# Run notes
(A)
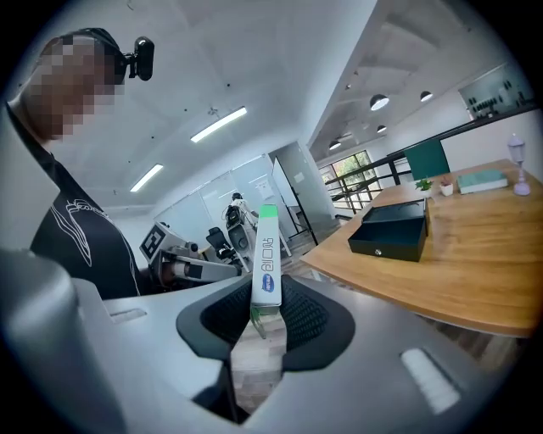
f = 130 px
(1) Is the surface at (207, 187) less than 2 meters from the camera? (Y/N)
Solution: N
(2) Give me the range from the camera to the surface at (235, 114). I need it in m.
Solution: 1.89
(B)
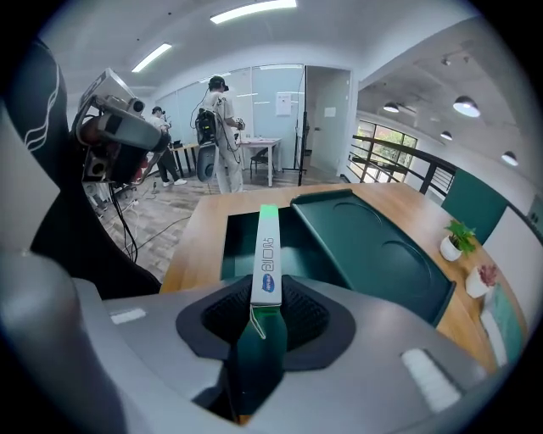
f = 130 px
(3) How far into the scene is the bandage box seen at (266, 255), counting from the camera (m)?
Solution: 0.11
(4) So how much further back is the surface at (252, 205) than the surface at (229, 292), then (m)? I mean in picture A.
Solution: 3.20
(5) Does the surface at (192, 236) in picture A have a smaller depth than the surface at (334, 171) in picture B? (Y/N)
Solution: N
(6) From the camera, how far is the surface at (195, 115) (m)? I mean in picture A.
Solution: 2.15
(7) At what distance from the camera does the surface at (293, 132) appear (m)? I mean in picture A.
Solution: 3.03
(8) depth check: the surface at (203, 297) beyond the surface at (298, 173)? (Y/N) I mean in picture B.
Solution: N
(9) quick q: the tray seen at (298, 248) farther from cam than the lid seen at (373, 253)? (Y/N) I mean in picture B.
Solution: Y
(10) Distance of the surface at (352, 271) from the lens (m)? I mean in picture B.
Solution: 0.11
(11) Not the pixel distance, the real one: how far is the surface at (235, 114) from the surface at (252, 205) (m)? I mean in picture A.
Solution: 2.09
